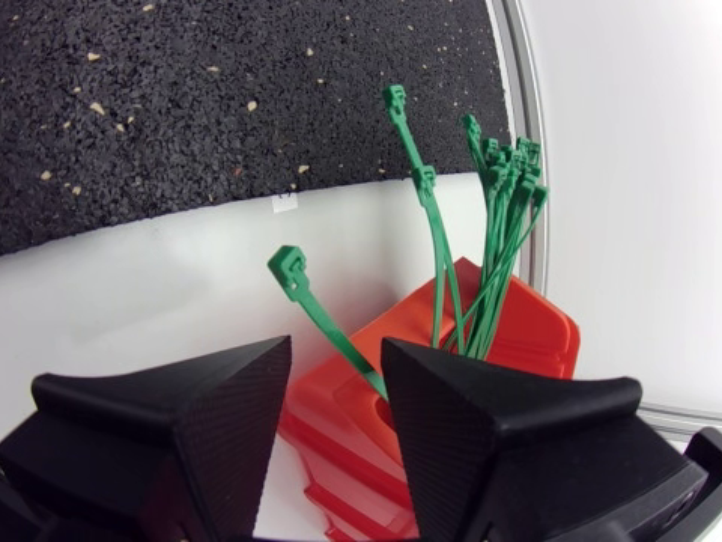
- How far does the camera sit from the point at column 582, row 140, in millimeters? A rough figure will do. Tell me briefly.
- The camera is 394 millimetres from the point at column 582, row 140.
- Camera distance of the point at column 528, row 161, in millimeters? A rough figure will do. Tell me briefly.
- It's roughly 168 millimetres from the lens.
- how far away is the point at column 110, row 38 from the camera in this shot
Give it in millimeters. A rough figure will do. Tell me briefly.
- That's 75 millimetres.
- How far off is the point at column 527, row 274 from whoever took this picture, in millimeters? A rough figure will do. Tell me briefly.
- It's about 473 millimetres away.
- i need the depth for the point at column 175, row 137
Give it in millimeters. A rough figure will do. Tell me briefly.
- Close to 104 millimetres.
